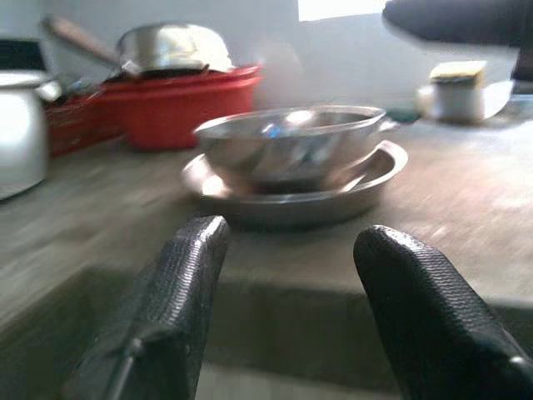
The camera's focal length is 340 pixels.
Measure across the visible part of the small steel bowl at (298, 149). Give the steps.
Actual size ≈ 12.8 cm
Edge pixels: (207, 158), (377, 142)
Size in the image = √((377 − 207)² + (158 − 142)²) = 171 px
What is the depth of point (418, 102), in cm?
59.2
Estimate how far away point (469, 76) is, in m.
0.502
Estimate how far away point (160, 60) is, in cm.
49.2
